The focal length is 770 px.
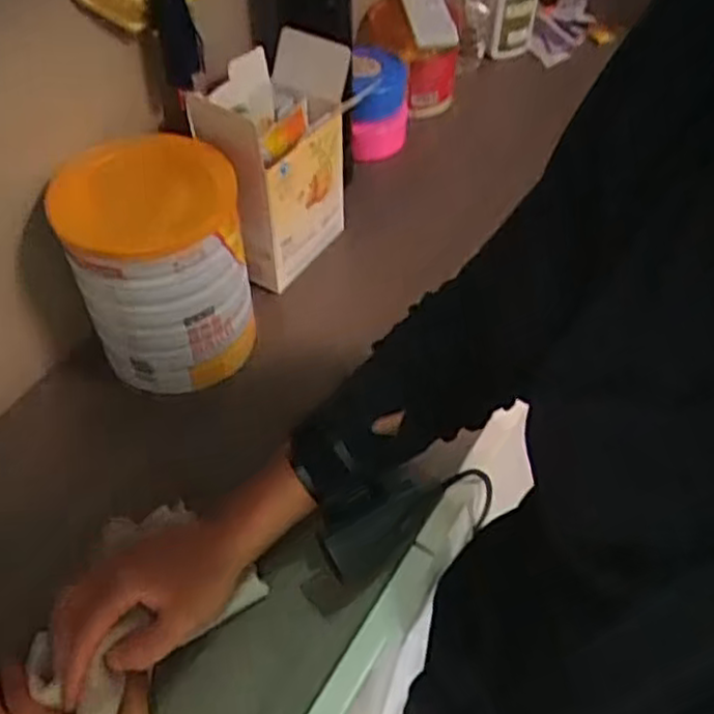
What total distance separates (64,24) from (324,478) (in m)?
0.338

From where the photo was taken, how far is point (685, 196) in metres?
0.469

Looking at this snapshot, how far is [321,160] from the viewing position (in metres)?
0.652

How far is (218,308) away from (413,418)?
0.607 ft

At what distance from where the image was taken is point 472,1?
90.8cm

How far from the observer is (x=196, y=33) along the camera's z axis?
640 millimetres

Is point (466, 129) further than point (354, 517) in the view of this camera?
Yes

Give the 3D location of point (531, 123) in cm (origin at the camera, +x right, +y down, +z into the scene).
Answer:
(23.1, -30.9, 101.7)

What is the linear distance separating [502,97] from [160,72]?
49.5 centimetres

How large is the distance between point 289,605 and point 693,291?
0.330 metres

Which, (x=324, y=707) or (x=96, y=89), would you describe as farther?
(x=96, y=89)

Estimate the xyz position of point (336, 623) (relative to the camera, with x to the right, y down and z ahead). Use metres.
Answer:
(-0.014, 0.175, 0.502)

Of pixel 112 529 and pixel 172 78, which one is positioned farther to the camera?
pixel 172 78

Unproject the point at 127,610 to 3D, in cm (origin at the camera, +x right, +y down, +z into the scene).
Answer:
(-13.4, 14.9, 44.8)

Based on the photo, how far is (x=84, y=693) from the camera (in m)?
0.428

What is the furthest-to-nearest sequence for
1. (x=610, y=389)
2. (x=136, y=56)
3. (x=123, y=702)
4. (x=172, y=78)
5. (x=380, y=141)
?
(x=380, y=141) → (x=172, y=78) → (x=136, y=56) → (x=610, y=389) → (x=123, y=702)

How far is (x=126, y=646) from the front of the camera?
1.455 feet

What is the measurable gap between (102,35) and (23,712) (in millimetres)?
450

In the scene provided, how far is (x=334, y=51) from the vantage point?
65.8 cm

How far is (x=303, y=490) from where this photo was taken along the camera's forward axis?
19.04 inches

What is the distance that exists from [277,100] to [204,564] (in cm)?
41.2

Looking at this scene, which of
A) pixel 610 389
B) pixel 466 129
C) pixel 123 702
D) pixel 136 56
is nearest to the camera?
pixel 123 702

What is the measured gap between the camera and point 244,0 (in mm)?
716
